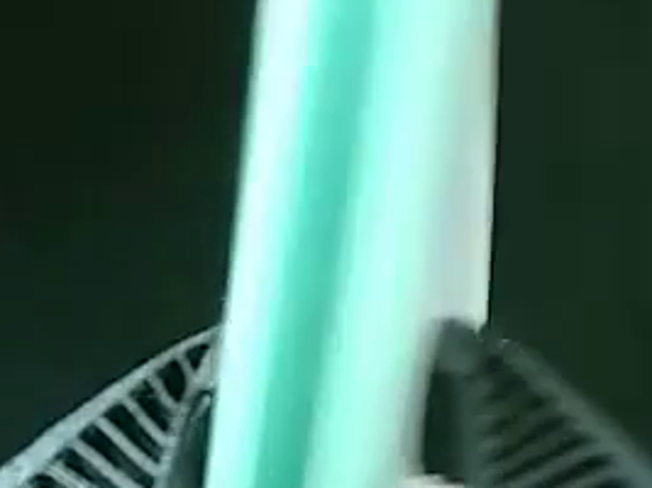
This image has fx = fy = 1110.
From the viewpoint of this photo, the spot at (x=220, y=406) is 118 millimeters away.
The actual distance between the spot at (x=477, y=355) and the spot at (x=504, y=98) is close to 176 millimeters.
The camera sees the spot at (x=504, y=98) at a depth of 288 millimeters.
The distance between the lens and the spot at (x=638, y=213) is 260 millimeters.
